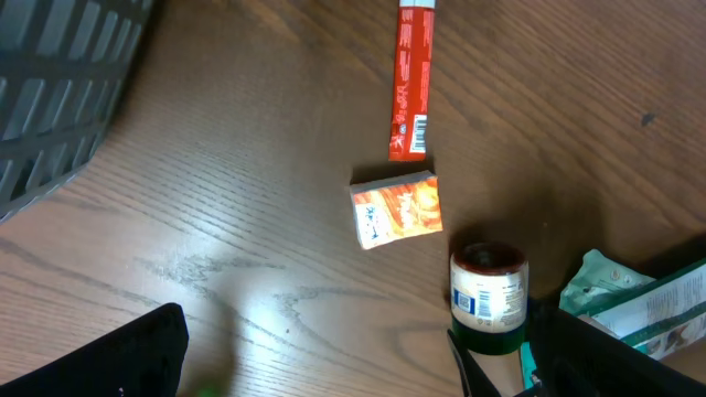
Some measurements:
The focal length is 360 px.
what's the forward distance to the red stick pack at (415,20) from the fingertips along the approach axis
A rough figure will do.
247mm
Which way, and how far, should the hand shift sideways to be centered on the red stick pack at (415,20)? A rough figure will do.
48mm right
Before grasping the small orange box at (395,202), should you move the gripper right? (yes/no)
yes
In the wrist image, what vertical offset does the red stick pack at (415,20) have from the end effector's pointing axis? A rough figure will do.
75mm up
With 100mm more along my pointing direction, would I still be short of the small orange box at (395,202)? (yes/no)
yes
